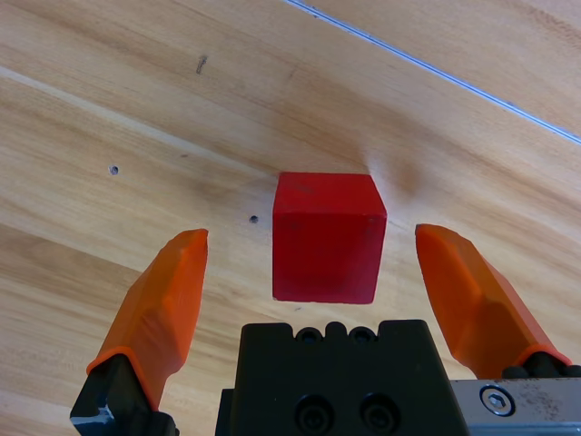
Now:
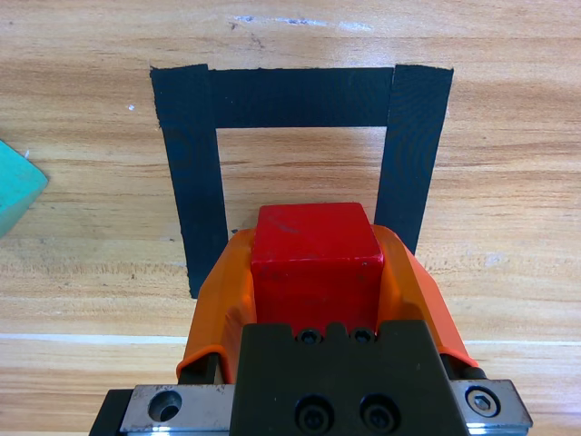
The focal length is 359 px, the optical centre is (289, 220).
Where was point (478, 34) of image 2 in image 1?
out of view
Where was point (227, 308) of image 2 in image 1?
on the gripper
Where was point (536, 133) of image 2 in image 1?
out of view
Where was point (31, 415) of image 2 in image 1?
out of view
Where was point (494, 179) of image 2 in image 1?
out of view
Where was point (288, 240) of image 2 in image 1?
moved
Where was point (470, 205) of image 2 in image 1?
out of view
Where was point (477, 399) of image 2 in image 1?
on the gripper
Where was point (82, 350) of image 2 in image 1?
out of view
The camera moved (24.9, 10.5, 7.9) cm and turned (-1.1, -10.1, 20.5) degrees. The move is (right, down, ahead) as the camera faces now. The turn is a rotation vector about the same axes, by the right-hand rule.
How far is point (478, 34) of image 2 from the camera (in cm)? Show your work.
In image 1: out of view, so can't triangulate
Depth ≈ 11.3 cm
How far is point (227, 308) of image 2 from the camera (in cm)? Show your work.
In image 1: it moves with the camera, so can't triangulate
Depth ≈ 9.6 cm
